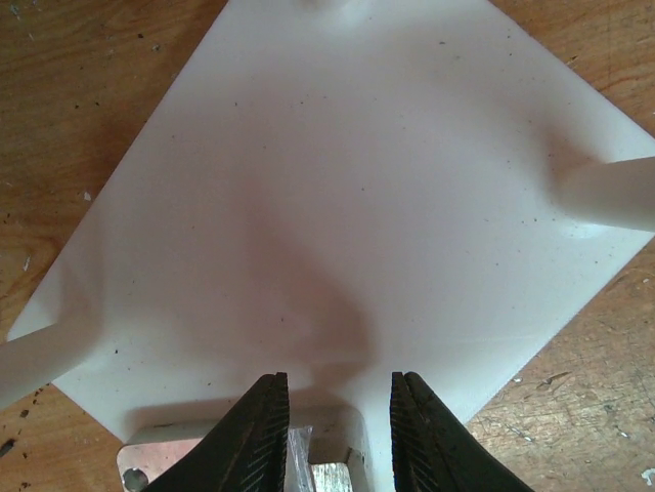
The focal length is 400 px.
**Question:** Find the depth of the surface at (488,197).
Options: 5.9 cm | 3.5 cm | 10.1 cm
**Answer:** 10.1 cm

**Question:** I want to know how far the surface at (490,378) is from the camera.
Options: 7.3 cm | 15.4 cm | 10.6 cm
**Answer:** 10.6 cm

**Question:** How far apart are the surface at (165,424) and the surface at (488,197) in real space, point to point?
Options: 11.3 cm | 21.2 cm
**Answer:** 11.3 cm

